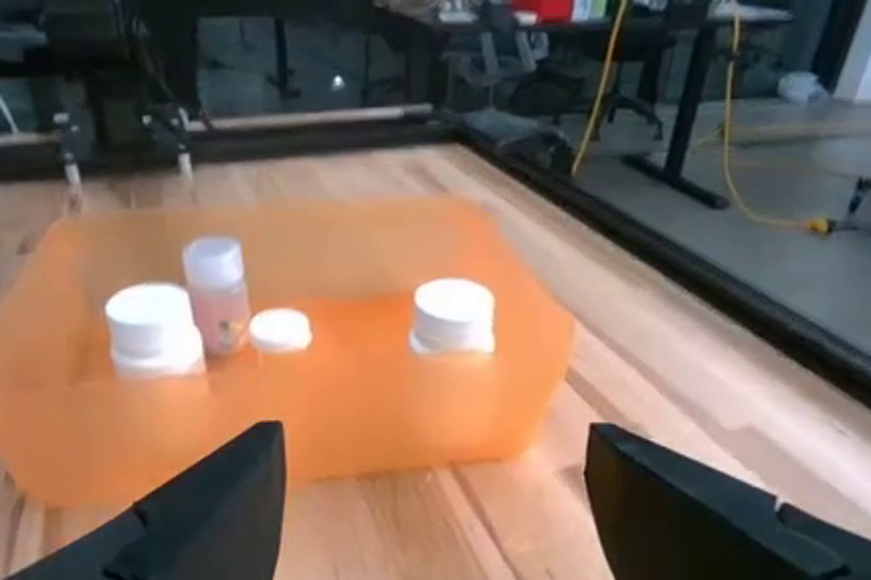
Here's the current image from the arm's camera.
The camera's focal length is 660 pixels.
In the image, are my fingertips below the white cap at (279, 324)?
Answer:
Yes
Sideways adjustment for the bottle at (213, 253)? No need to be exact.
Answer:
10 centimetres to the left
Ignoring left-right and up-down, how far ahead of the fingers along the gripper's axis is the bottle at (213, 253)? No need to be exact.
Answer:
Approx. 25 centimetres
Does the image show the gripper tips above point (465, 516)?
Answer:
Yes
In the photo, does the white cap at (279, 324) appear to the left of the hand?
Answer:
Yes
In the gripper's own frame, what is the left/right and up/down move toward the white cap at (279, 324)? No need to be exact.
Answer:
6 centimetres to the left, 4 centimetres down
